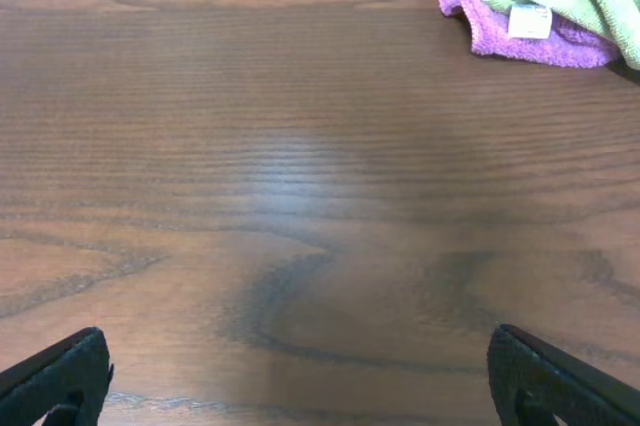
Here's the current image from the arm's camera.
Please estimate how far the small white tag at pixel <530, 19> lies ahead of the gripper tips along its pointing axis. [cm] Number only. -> 18.3
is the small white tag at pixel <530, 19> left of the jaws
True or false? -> False.
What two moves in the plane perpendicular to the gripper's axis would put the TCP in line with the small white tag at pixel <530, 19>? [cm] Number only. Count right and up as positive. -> 13.8, 8.0
